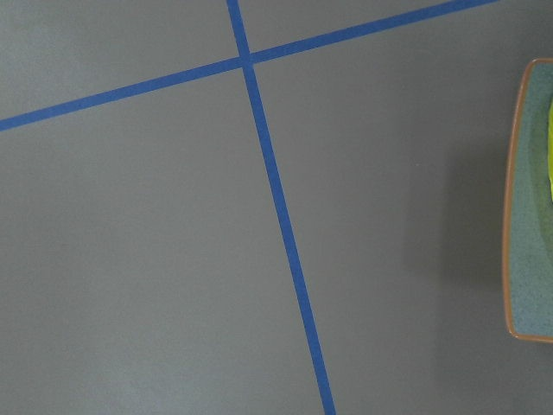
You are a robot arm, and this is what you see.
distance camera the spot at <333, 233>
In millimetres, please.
363 millimetres
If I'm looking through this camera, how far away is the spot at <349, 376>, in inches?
14.4 inches
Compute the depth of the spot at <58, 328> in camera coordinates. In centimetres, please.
38.0 centimetres
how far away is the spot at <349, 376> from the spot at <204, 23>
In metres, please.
0.348 metres
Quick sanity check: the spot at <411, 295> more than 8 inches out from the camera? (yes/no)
yes
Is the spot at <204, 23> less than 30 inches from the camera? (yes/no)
yes
